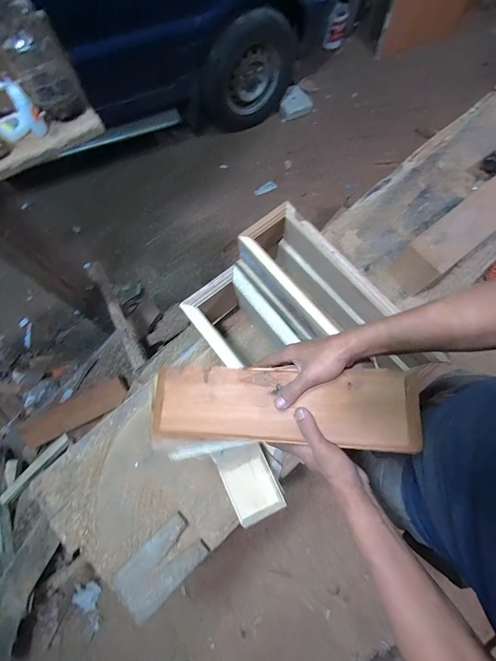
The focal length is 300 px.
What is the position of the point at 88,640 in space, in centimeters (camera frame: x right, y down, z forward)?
(-59.8, 116.1, 111.7)

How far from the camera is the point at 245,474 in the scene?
0.657m

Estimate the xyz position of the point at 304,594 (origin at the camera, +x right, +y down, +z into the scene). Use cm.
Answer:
(22.5, 105.0, 118.7)

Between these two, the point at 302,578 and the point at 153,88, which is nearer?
the point at 302,578

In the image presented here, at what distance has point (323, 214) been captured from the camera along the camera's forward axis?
2067mm

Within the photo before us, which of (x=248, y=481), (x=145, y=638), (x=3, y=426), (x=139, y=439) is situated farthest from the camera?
(x=3, y=426)

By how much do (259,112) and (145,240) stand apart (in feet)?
4.030

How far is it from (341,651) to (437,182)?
1716 millimetres

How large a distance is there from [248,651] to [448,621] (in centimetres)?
126.3

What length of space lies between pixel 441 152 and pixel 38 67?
1106 mm

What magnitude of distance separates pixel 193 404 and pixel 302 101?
99.24 inches

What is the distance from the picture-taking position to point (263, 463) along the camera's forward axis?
66.7 centimetres

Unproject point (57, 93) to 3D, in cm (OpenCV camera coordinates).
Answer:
(-28.6, -35.6, 44.8)

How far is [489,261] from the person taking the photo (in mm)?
878

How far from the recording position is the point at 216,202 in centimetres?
200.9

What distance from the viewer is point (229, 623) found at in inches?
45.63

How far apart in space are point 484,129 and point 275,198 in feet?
4.067

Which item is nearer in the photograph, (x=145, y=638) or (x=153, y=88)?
(x=145, y=638)

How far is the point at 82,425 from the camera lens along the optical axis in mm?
1205

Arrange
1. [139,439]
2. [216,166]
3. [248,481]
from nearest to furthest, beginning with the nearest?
[248,481] → [139,439] → [216,166]

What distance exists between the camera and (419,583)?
33.5 cm

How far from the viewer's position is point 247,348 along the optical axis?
32.00 inches

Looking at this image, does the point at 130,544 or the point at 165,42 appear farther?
the point at 165,42
